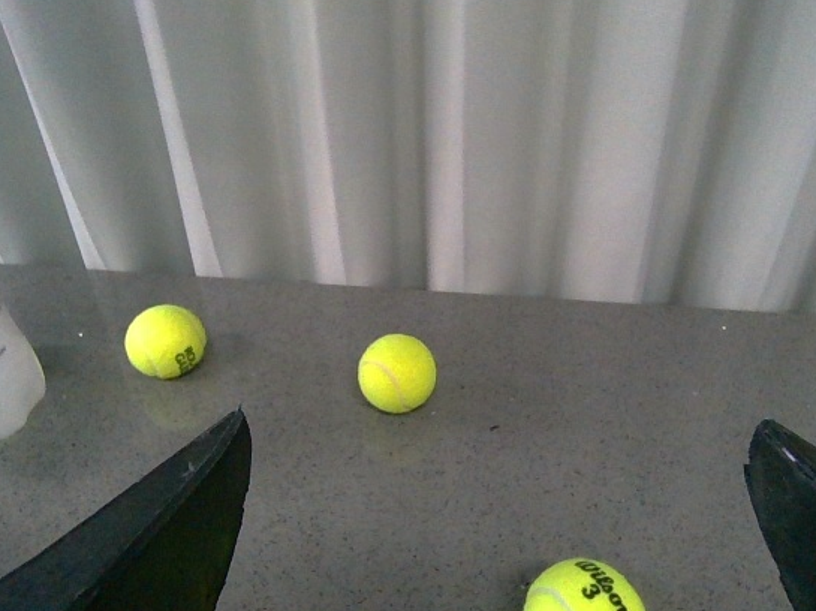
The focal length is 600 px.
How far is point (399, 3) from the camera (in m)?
0.58
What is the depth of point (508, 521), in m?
0.43
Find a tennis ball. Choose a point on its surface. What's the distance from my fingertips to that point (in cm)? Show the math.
Where the fingertips would meet: at (487, 433), depth ≈ 10.0 cm
Tennis ball: at (581, 605), depth ≈ 30.5 cm
Ahead = object depth − fingertip depth = 30.5 − 10.0 = 20.5 cm
Right of the fingertips ≈ 6.5 cm
Down from the fingertips ≈ 13.5 cm
Total distance = √(ahead² + right² + down²) = √(20.5² + 6.5² + 13.5²) = 25.4 cm
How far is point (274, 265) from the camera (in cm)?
75.6
